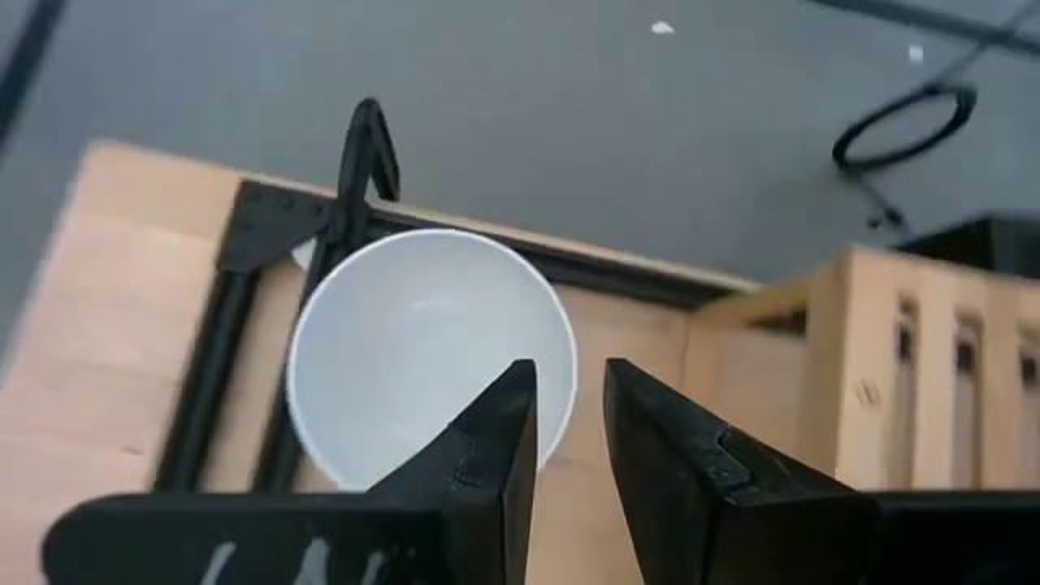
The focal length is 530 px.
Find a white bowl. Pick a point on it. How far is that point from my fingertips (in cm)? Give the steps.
Where the fingertips would meet: at (572, 390), depth ≈ 11.0 cm
White bowl: at (434, 307), depth ≈ 34.2 cm
Forward = object depth − fingertip depth = 34.2 − 11.0 = 23.2 cm
Right of the fingertips ≈ -6.8 cm
Down from the fingertips ≈ -1.3 cm
Straight-line distance = √(forward² + right² + down²) = √(23.2² + (-6.8)² + (-1.3)²) = 24.2 cm
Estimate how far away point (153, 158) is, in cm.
36.2
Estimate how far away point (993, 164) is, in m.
1.358
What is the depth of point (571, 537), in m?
0.337
